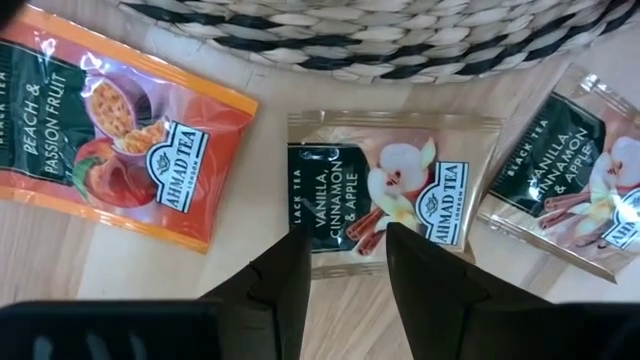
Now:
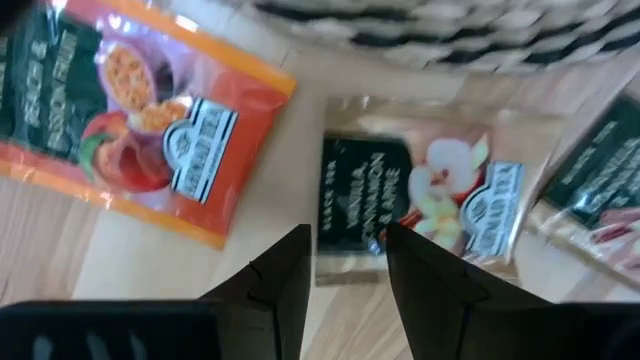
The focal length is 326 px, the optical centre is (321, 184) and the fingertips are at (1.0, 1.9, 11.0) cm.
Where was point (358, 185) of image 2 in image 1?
[322, 189]
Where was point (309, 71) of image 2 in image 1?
[270, 92]
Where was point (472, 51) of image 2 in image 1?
[412, 66]
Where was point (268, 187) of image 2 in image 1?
[242, 196]
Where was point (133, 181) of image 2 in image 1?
[122, 197]
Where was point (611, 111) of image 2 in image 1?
[544, 110]
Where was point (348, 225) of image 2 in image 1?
[317, 224]
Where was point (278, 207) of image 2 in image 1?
[253, 213]
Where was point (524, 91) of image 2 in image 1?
[464, 97]
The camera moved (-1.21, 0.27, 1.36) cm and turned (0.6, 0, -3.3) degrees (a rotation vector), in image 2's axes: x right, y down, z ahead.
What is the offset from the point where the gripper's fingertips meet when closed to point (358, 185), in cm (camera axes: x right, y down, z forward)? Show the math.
Same point in image 1: (322, 189)
Lens distortion: small
Without the rotation = (322, 189) rotated by (-0.6, 0, 3.3) degrees = (322, 192)
Disparity in x = 322 - 358 = -36 px
Pixels from centre = 322 - 321 = 1 px
Depth = (focal length * move right - pixels from centre * move ahead) / disparity = (326 * (-1.21) - 1 * 1.36) / (-36) = (-394.46 - 1.36) / (-36) = -395.82 / (-36) = 11.0 cm
Right of the camera = (x - centre x) * depth / focal length = (358 - 321) * 11.0 / 326 = 1.2 cm
Down from the camera = (y - centre y) * depth / focal length = (185 - 184) * 11.0 / 326 = 0.0 cm
From the fingertips = (right, down, depth) - fingertips = (1.2, 0.0, 11.0) - (1.0, 1.9, 11.0) = (0.2, -1.9, 0.0) cm
Would closing now pinch that exact spot? maybe
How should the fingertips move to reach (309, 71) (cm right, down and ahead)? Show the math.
Same point in image 1: (270, 92)
Lens distortion: small
Without the rotation = (270, 92) rotated by (-0.6, 0, 3.3) degrees = (275, 93)
Disparity in x = 275 - 309 = -34 px
Pixels from centre = 275 - 321 = -46 px
Depth = (focal length * move right - pixels from centre * move ahead) / disparity = (326 * (-1.21) - (-46) * 1.36) / (-34) = (-394.46 - (-62.56)) / (-34) = -331.9 / (-34) = 9.8 cm
Right of the camera = (x - centre x) * depth / focal length = (309 - 321) * 9.8 / 326 = -0.4 cm
Down from the camera = (y - centre y) * depth / focal length = (71 - 184) * 9.8 / 326 = -3.4 cm
From the fingertips = (right, down, depth) - fingertips = (-0.4, -3.4, 9.8) - (1.0, 1.9, 11.0) = (-1.4, -5.3, -1.2) cm
Would closing now pinch that exact spot? no
